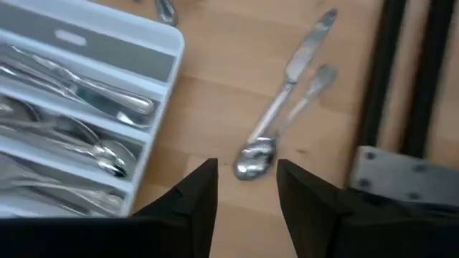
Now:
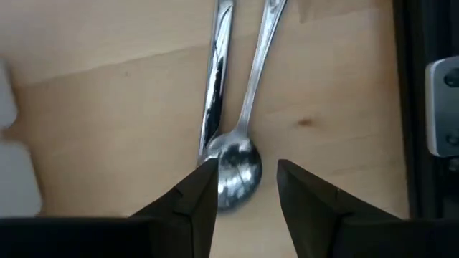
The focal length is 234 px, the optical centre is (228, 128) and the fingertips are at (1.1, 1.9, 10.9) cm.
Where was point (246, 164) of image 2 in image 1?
[263, 161]
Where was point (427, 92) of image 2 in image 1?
[357, 158]
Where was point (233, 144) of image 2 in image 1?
[261, 148]
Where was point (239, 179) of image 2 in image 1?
[255, 167]
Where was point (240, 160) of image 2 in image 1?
[261, 157]
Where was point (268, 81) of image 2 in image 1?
[292, 126]
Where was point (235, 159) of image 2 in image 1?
[259, 155]
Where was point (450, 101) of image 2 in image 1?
[366, 165]
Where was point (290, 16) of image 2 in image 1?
[314, 102]
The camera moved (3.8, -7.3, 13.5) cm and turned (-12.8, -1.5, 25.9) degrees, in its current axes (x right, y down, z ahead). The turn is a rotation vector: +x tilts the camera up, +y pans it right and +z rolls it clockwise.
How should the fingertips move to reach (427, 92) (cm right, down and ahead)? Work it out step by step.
Match in image 1: (357, 158)
Lens distortion: small
Without the rotation = (357, 158) rotated by (12.8, 1.5, -25.9) degrees = (356, 44)
Shift in x = 356 - 427 = -71 px
Pixels from centre = 356 - 228 = 128 px
Depth = (focal length × move right - pixels from centre × move ahead) / shift = (234 × 3.8 - 128 × 13.5) / (-71) = (889.2 - 1728) / (-71) = -838.8 / (-71) = 11.8 cm
Right of the camera ≈ 10.2 cm
Down from the camera ≈ -1.9 cm
From the fingertips = (right, down, depth) - fingertips = (10.2, -1.9, 11.8) - (1.1, 1.9, 10.9) = (9.1, -3.8, 0.9) cm
Would the fingertips close on that exact spot? no
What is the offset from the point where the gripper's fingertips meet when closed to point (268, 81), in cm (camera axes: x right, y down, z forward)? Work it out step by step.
Match in image 1: (292, 126)
Lens distortion: small
Without the rotation = (292, 126) rotated by (12.8, 1.5, -25.9) degrees = (282, 43)
Shift in y = 43 - 81 = -38 px
Pixels from centre = 43 - 128 = -85 px
Depth = (focal length × move down - pixels from centre × move ahead) / shift = (234 × (-7.3) - (-85) × 13.5) / (-38) = (-1708.2 - (-1147.5)) / (-38) = -560.7 / (-38) = 14.8 cm
Right of the camera = (x - centre x) × depth / focal length = (268 - 228) × 14.8 / 234 = 2.5 cm
Down from the camera = (y - centre y) × depth / focal length = (81 - 128) × 14.8 / 234 = -3.0 cm
From the fingertips = (right, down, depth) - fingertips = (2.5, -3.0, 14.8) - (1.1, 1.9, 10.9) = (1.4, -4.9, 3.9) cm
Would the fingertips close on that exact spot? no
